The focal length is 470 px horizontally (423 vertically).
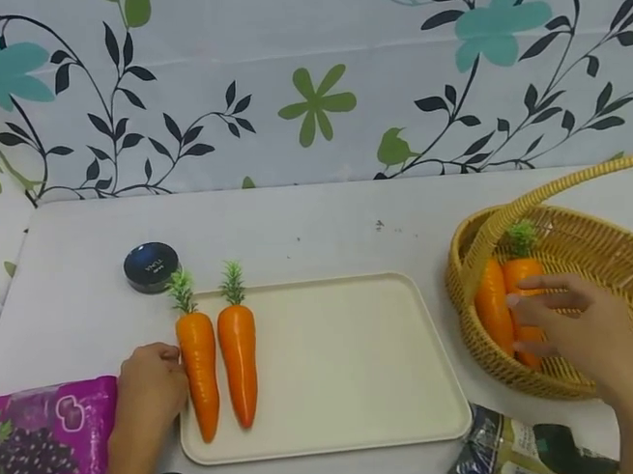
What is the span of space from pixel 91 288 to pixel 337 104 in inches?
16.74

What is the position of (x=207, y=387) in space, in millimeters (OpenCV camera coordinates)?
(-119, 181, 500)

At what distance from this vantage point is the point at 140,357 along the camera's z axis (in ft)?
1.508

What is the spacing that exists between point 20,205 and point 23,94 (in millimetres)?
208

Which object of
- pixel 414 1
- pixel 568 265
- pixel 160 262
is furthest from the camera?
pixel 568 265

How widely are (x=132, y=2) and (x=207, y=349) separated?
1.399 ft

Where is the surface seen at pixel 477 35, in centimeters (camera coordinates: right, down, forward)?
(18.5, -26.3, 57.7)

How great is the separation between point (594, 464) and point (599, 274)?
0.326 m

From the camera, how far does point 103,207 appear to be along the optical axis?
68.7 centimetres

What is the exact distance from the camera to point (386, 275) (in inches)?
24.94

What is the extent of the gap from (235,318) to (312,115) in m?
0.309

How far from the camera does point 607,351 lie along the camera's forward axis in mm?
402

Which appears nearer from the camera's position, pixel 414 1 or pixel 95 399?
pixel 95 399

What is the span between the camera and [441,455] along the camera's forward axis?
0.505 metres

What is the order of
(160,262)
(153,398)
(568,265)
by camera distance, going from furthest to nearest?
(568,265), (160,262), (153,398)

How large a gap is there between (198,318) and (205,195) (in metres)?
0.253

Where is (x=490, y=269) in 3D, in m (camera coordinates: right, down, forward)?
(0.202, 0.042, 0.605)

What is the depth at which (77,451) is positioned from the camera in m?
0.410

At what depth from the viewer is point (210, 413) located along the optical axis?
489 millimetres

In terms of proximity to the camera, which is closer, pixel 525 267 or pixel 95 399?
pixel 95 399

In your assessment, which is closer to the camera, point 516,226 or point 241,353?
point 241,353

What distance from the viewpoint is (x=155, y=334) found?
22.32 inches

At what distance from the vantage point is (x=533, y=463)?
48.6 centimetres
